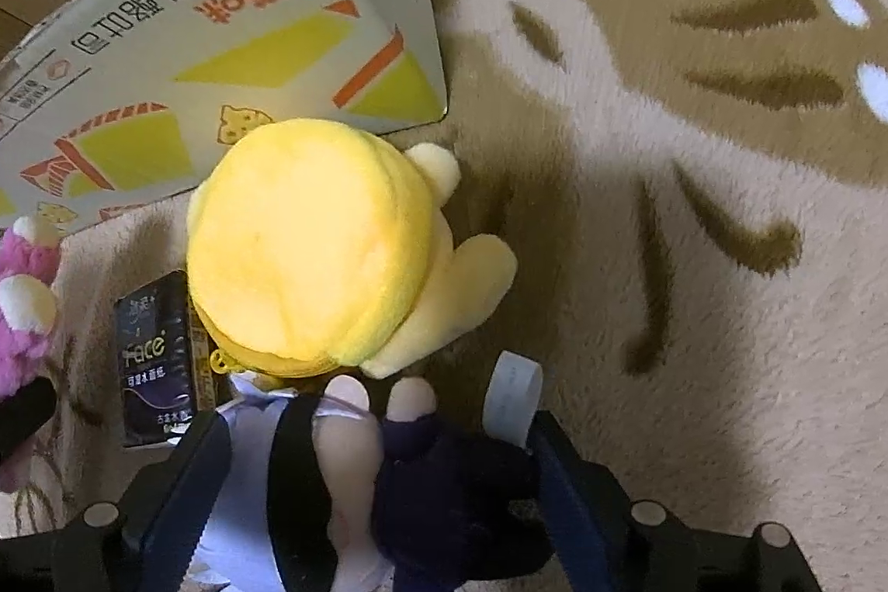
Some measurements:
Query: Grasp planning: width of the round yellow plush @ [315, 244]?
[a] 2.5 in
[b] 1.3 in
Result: [a]
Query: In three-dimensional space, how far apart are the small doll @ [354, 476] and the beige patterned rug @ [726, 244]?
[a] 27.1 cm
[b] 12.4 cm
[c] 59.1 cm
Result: [b]
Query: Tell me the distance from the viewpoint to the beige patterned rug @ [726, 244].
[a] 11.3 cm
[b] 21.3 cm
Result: [a]
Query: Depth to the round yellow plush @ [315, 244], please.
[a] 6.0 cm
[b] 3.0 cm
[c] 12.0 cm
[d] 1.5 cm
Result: [c]
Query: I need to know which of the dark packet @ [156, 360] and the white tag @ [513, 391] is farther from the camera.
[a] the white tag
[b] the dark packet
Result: [b]
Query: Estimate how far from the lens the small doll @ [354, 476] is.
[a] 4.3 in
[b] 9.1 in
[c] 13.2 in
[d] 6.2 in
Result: [a]
